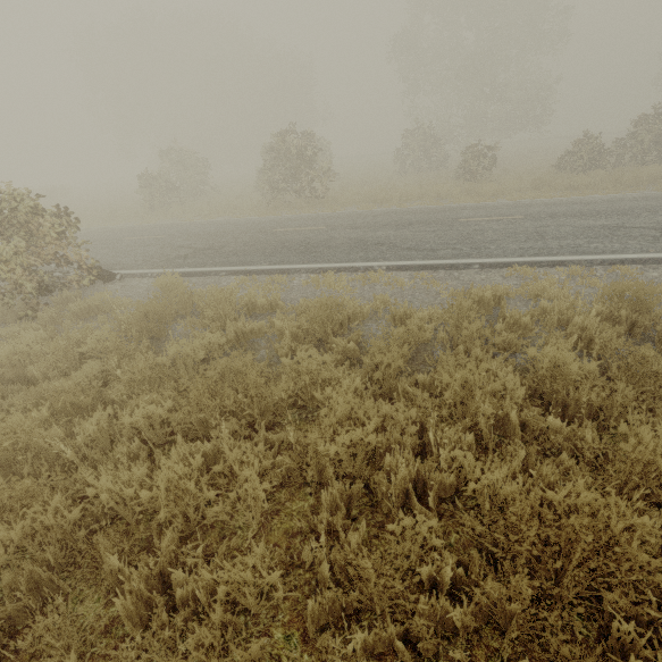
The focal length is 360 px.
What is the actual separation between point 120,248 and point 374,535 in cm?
1220

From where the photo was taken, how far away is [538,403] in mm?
4224

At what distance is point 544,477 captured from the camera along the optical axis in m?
2.98

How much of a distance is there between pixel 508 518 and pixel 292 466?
5.67 feet

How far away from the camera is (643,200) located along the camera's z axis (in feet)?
37.3

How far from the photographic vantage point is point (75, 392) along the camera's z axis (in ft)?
14.7

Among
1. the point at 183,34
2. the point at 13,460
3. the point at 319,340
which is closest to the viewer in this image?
the point at 13,460

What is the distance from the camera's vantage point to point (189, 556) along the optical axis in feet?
8.97

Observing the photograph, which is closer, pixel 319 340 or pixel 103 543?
pixel 103 543

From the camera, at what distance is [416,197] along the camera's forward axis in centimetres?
1655

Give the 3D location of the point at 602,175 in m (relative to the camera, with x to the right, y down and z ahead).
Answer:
(11.57, -6.65, 15.91)

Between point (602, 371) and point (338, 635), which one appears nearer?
point (338, 635)

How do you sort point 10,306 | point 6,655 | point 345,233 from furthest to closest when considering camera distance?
point 345,233, point 10,306, point 6,655

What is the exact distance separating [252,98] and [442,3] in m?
22.0

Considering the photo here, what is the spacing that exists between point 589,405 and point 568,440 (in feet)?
1.78

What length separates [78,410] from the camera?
421 cm

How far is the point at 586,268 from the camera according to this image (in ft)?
23.9

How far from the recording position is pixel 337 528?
9.66 ft

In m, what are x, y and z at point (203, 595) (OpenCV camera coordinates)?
(-0.88, 1.82, 2.48)

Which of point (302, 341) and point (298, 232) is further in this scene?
point (298, 232)
